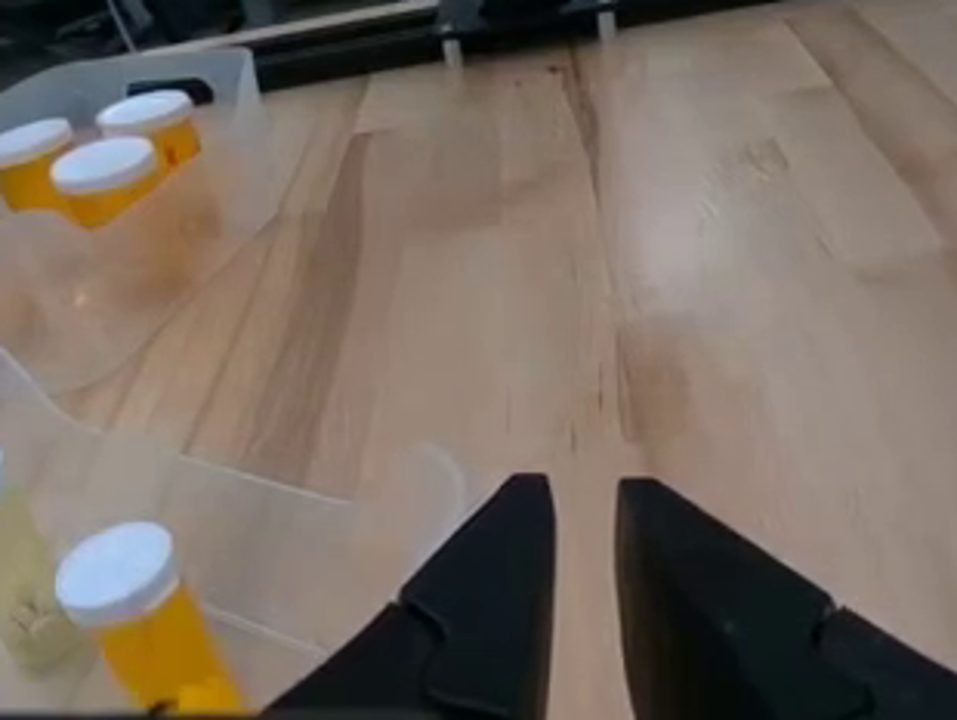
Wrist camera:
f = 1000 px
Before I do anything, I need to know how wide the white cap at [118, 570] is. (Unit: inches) I'd say 1.0 in.
